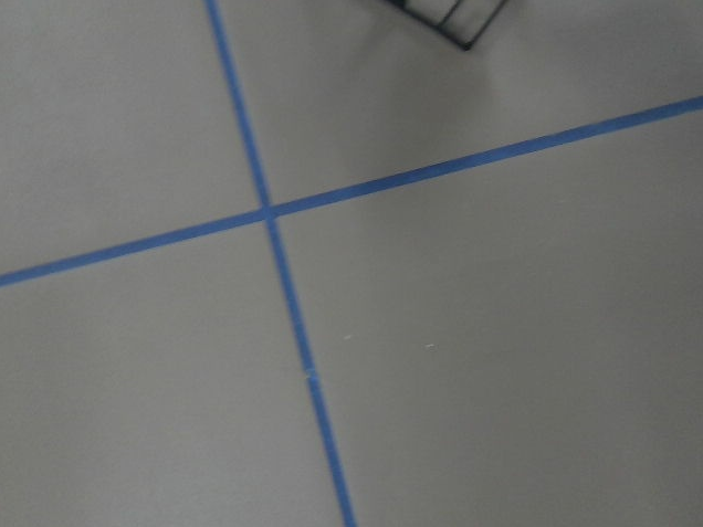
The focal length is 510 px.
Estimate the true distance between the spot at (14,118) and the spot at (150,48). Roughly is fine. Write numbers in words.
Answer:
thirteen centimetres
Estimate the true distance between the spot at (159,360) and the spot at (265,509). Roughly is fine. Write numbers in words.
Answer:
fifteen centimetres
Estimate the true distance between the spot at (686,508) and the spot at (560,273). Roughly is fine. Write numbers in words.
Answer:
twenty-one centimetres
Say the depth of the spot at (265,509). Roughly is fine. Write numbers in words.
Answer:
forty-two centimetres
